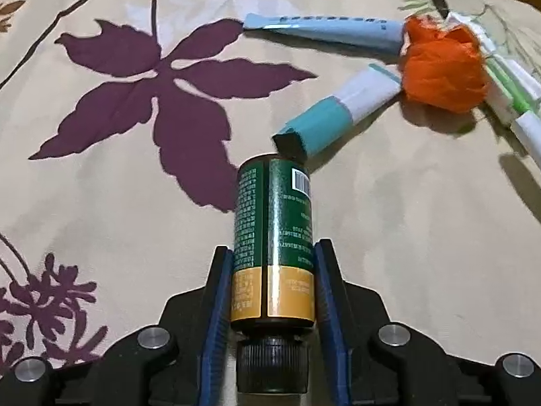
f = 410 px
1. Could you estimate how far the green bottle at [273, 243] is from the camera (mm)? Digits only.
109
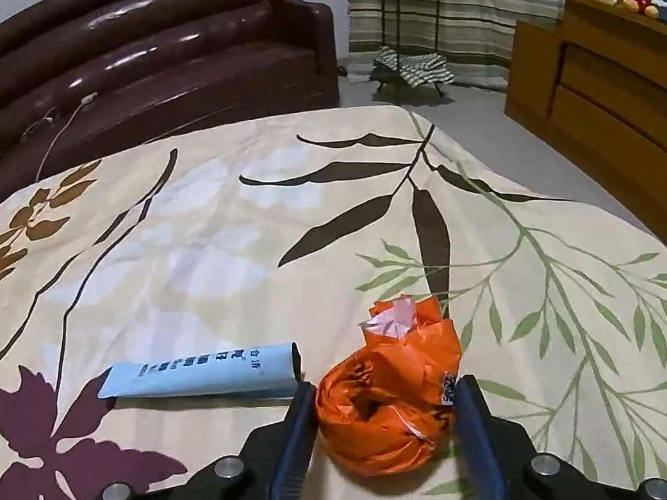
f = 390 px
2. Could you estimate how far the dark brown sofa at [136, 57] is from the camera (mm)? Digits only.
1291
